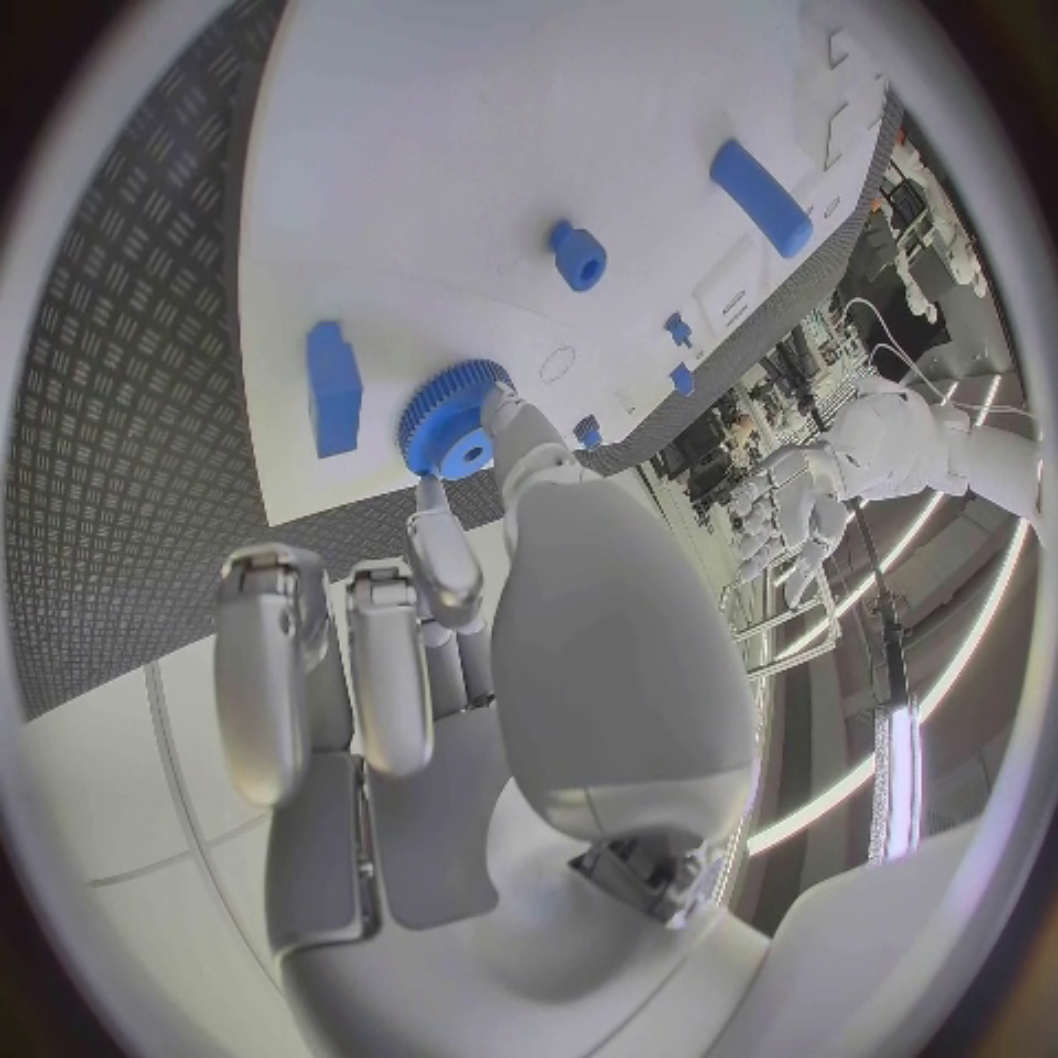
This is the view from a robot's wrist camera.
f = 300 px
Give me the longest visible dimension of the blue block at (333, 386).
a: 1.6 cm
b: 14.2 cm
c: 3.4 cm
d: 6.9 cm

c: 3.4 cm

What is the distance between the camera and the peg at (580, 252)?
a: 11.5 cm
b: 6.9 cm

b: 6.9 cm

Need depth of the gear at (452, 422) from the camera.
a: 7.6 cm
b: 12.7 cm

b: 12.7 cm

